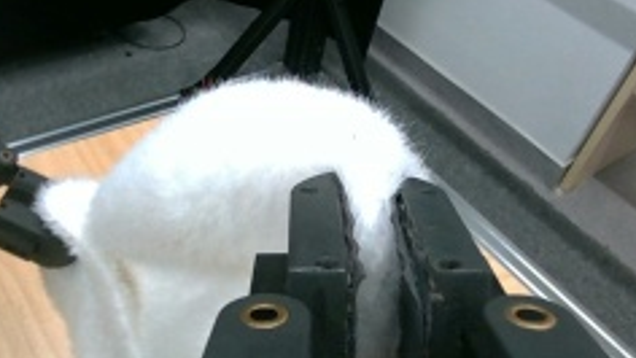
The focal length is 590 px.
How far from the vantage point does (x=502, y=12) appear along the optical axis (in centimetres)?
146.1

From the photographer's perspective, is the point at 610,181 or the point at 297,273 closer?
the point at 297,273

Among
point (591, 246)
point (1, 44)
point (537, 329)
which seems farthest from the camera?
point (1, 44)

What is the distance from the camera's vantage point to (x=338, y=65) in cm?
191.8

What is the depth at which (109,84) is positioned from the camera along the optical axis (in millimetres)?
1587

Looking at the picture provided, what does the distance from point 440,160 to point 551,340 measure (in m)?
1.492

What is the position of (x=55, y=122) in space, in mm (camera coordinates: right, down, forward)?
(-652, -140, 1447)

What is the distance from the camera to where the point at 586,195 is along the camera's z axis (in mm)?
1512

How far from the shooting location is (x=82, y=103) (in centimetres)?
151.2

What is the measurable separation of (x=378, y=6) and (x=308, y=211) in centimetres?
146.5

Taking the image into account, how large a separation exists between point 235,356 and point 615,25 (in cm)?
140.1

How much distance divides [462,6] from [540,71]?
0.277 m

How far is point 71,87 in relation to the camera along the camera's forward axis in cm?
155.0

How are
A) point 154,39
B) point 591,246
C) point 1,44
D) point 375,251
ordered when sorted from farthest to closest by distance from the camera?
1. point 154,39
2. point 1,44
3. point 591,246
4. point 375,251

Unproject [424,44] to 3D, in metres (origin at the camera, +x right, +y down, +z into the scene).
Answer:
(0.308, -0.390, 1.703)

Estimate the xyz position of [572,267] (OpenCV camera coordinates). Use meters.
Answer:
(0.578, 0.202, 1.328)

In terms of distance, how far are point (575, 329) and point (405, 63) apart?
5.748ft

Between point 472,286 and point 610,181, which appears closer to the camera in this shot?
point 472,286

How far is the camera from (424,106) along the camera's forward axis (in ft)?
5.540

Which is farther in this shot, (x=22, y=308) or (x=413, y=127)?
(x=413, y=127)

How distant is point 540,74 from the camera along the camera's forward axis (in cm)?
143.7

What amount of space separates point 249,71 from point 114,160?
4.261ft

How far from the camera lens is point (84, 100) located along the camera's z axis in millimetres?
1524
